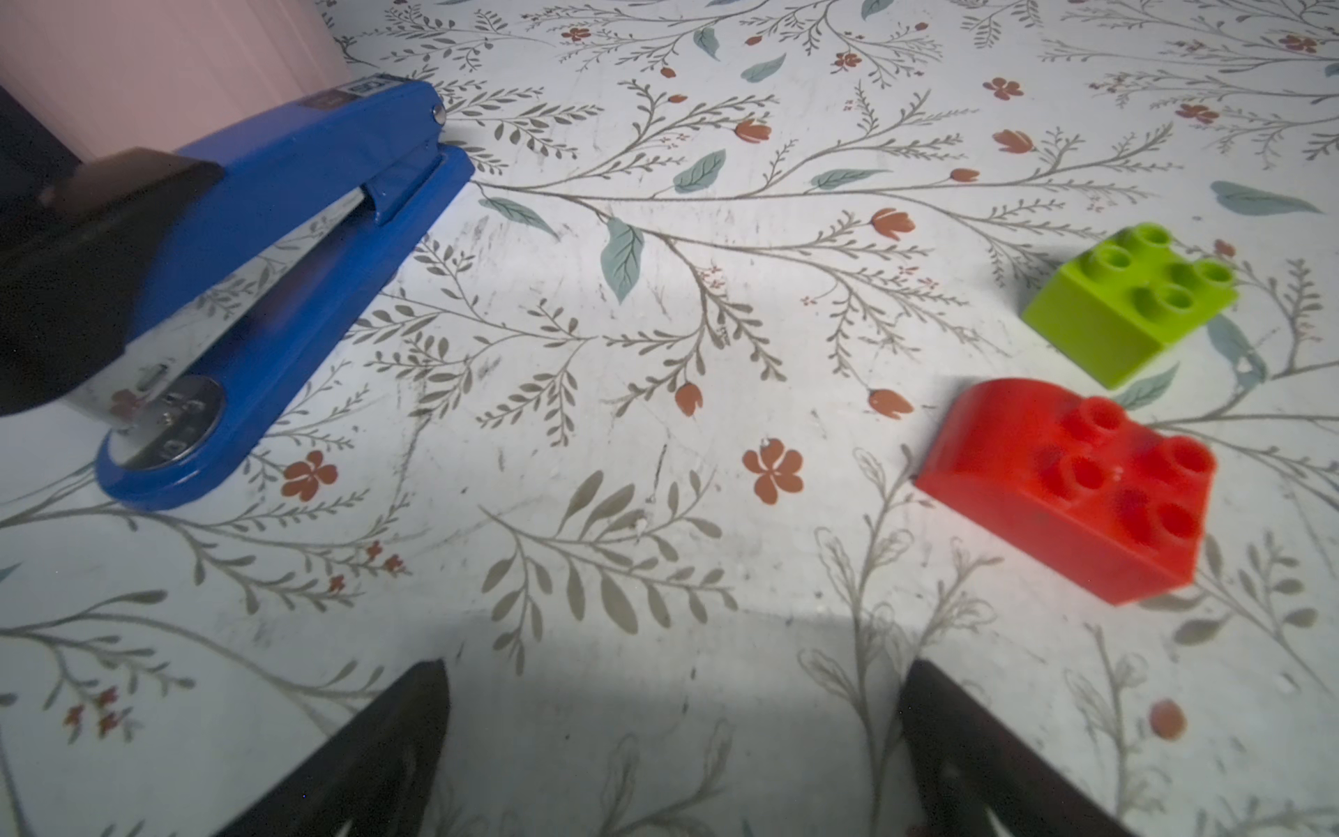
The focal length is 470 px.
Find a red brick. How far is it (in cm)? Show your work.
Location: (1072, 492)
Edges: (1039, 561), (1114, 401)
Size in the image = √((1114 − 1039)² + (561 − 401)²) = 177 px
Real size ≈ 3.9 cm
Depth = focal length × real size ÷ size in the image = 470 × 3.9 ÷ 177 = 10.4 cm
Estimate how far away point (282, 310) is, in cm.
14.7
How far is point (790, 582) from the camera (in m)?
0.112
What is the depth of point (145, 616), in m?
0.115
